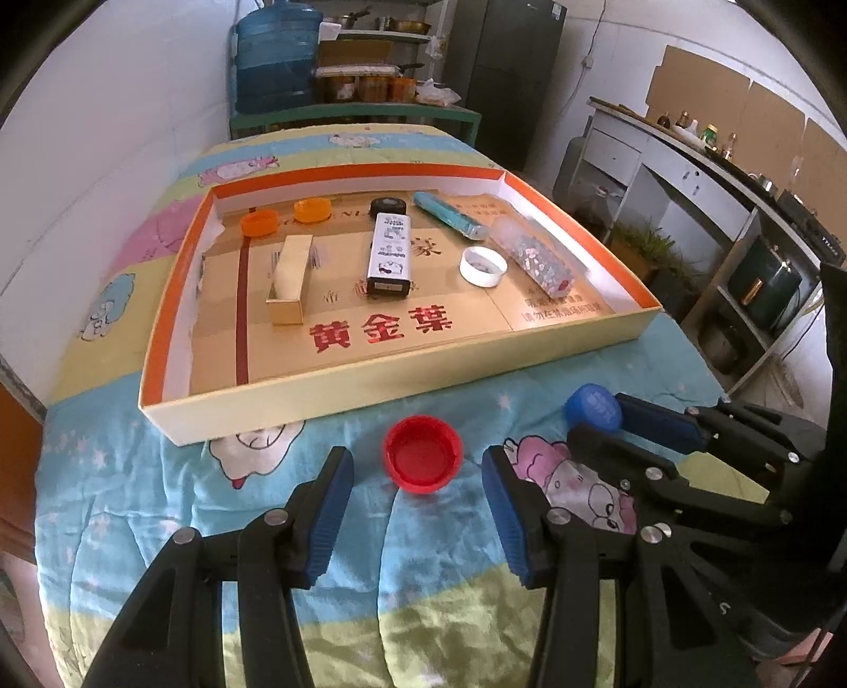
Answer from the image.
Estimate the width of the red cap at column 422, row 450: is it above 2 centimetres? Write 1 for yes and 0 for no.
1
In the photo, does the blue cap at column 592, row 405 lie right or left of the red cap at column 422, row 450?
right
